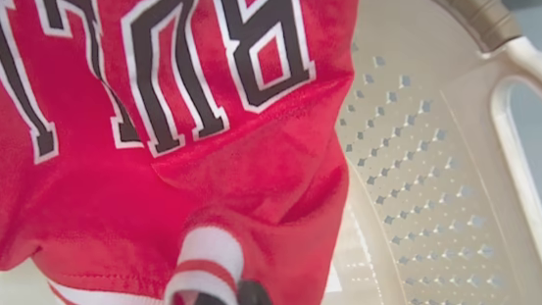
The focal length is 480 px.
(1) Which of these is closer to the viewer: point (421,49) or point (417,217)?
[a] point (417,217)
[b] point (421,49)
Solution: b
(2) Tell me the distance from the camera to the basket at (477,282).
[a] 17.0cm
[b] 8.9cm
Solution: a
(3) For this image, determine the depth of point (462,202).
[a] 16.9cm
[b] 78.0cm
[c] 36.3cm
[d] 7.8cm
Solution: a
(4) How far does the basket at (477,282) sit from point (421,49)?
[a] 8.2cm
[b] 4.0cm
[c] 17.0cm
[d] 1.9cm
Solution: a
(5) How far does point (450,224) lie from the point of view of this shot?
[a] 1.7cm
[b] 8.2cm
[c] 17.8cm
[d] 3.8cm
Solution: c
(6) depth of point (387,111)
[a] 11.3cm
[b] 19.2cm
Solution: b
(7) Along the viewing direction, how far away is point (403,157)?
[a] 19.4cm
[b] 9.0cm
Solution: a
